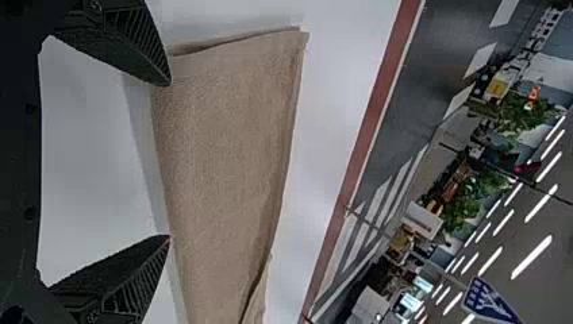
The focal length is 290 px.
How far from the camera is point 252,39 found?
0.780ft

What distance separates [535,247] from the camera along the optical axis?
19.062 feet

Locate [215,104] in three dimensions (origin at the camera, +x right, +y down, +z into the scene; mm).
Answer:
(-60, -47, 247)

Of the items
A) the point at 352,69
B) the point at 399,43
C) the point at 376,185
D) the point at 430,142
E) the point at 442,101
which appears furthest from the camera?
the point at 430,142

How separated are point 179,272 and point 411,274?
10.40 m

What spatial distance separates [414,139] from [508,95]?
507.6 cm

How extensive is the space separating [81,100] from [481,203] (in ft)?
42.86

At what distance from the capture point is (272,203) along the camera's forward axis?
41.7 cm

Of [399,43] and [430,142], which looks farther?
[430,142]

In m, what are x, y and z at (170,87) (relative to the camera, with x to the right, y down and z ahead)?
(-0.082, -0.052, 0.207)

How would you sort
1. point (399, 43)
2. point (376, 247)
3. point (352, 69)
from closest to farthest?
point (352, 69)
point (399, 43)
point (376, 247)

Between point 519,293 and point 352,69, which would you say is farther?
point 519,293

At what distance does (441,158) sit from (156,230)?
9056mm

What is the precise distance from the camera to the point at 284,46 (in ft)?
0.89

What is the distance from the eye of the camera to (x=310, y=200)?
545mm

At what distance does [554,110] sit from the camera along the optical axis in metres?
8.25

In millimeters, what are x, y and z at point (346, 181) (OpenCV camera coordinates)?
(670, 234, 3280)

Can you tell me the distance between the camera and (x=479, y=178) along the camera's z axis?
11097 mm

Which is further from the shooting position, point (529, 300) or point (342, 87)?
point (529, 300)

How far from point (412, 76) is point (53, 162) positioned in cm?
357.0

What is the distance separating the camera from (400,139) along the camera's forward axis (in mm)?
4207

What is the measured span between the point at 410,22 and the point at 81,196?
2859mm

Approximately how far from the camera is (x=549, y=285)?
459.7cm
